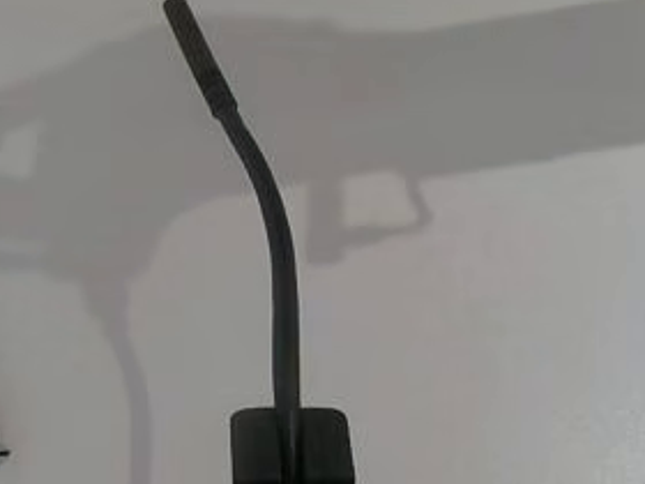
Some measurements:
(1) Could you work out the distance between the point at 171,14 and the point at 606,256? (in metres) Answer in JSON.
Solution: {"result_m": 0.184}
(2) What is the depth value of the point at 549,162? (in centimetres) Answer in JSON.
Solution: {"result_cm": 32.2}
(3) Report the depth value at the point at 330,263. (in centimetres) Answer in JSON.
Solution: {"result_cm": 28.7}
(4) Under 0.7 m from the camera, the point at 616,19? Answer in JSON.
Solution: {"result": true}
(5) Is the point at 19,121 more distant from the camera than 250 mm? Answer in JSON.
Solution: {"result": true}
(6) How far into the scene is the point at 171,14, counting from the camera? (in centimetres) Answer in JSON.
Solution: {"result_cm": 35.6}
